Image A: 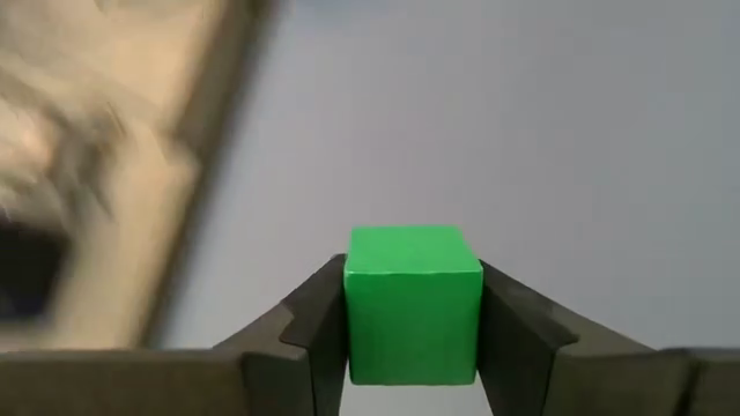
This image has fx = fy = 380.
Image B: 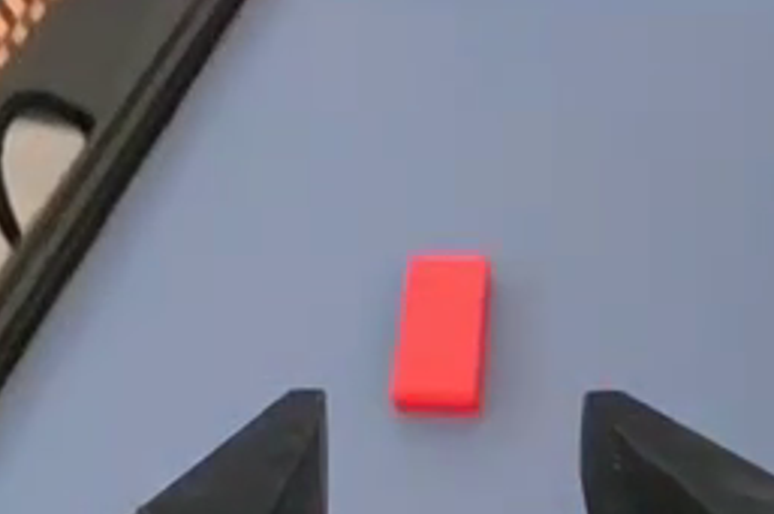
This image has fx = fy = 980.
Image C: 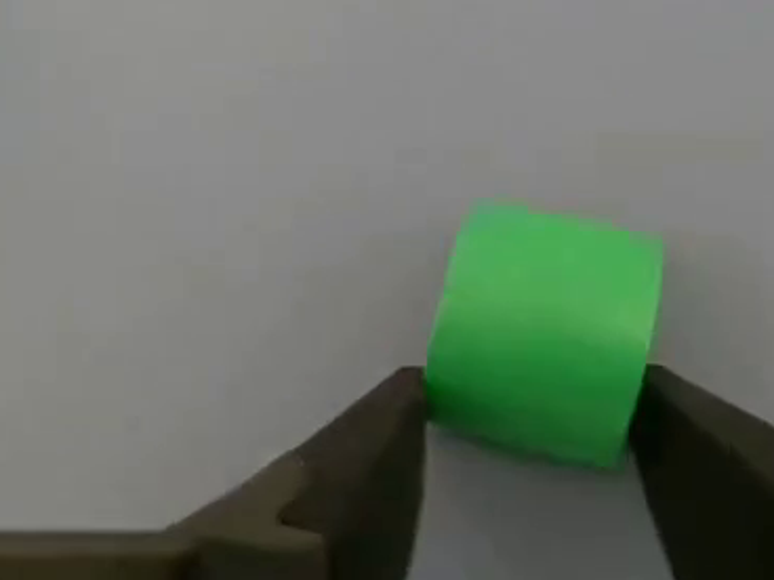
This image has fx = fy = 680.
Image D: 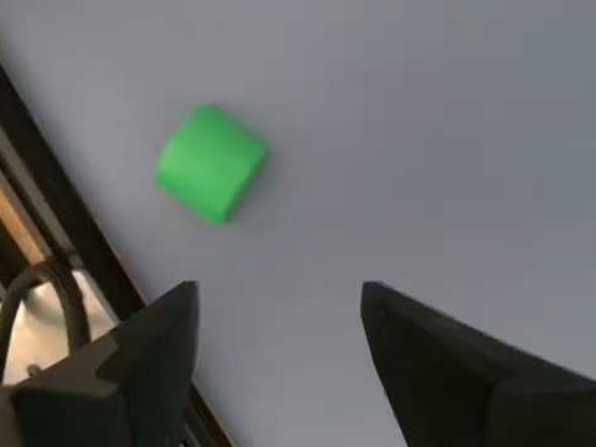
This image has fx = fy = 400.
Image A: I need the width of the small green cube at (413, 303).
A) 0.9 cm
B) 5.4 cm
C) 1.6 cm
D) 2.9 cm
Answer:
D
